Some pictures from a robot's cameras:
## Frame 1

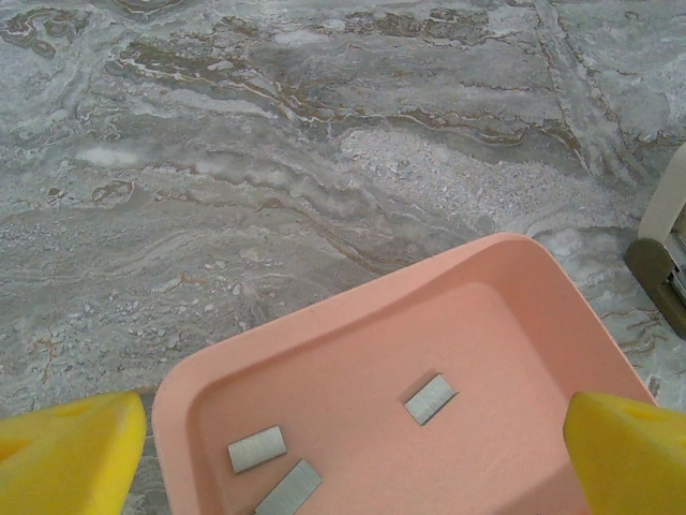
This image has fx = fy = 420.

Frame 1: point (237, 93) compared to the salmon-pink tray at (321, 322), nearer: The salmon-pink tray at (321, 322).
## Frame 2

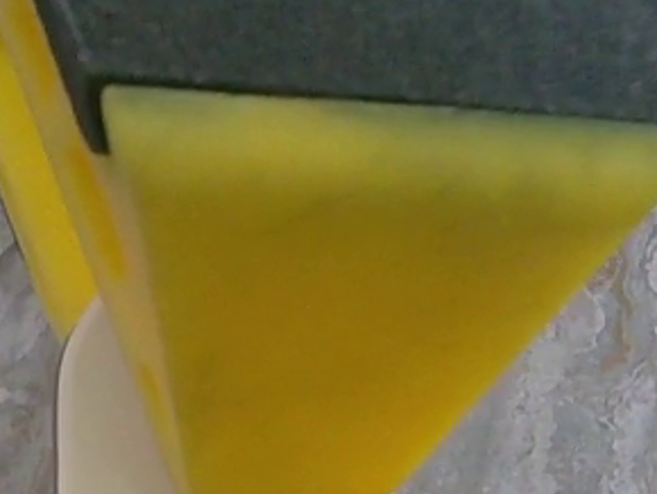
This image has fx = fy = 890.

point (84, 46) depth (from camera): 41 millimetres.
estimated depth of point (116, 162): 42 millimetres.
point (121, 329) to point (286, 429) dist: 14 millimetres.
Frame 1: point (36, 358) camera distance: 189 millimetres.
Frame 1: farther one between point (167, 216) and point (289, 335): Point (167, 216).
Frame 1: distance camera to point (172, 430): 149 millimetres.
